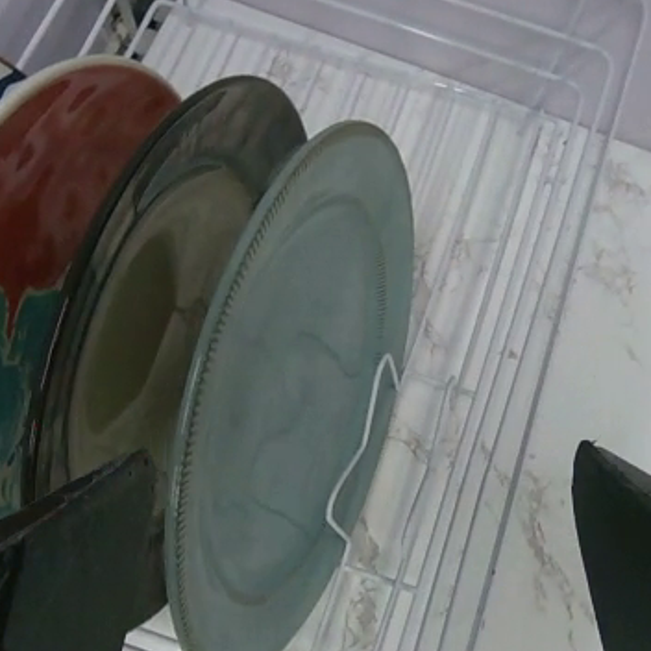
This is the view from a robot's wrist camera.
- Which half of the photo should I crop off to keep the part of the dish rack at (x=489, y=50), left or right?
- Left.
- Which side of the frame should the arm head for if it wants to avoid the dish rack at (x=489, y=50): right or left?
- Left.
